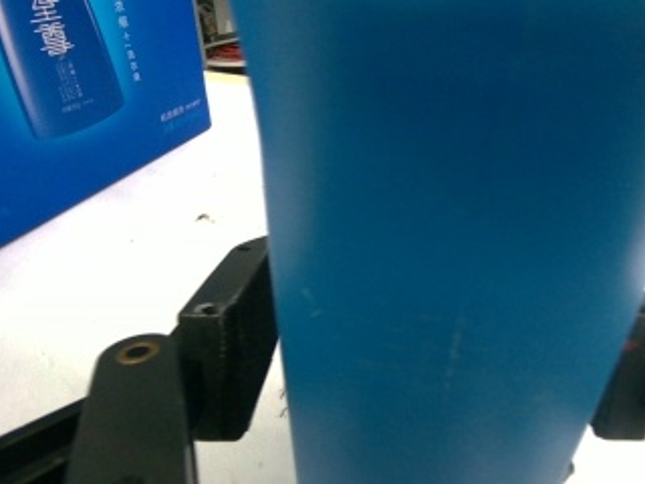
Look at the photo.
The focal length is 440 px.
Could you tell me how far apart point (23, 79) and point (200, 200) really are?
(A) 7.1 cm (B) 11.2 cm (C) 17.6 cm
-> (B)
distance from camera to point (226, 394)?
(A) 5.0 cm (B) 7.5 cm
-> (B)
What distance is point (202, 172) from the camera at?
(A) 64.1 cm (B) 17.5 cm (C) 33.5 cm (D) 9.1 cm
-> (C)
closer one? point (19, 49) / point (119, 39)
(A) point (119, 39) (B) point (19, 49)
-> (B)
Estimate the distance from the camera to point (238, 355).
(A) 14.6 cm (B) 27.6 cm (C) 7.7 cm (D) 4.1 cm
-> (C)
Distance from camera to point (23, 79): does it exceed 60 cm?
(A) Yes (B) No
-> (B)
Does the gap between the lens and point (200, 200) exceed 60 cm?
(A) No (B) Yes
-> (A)
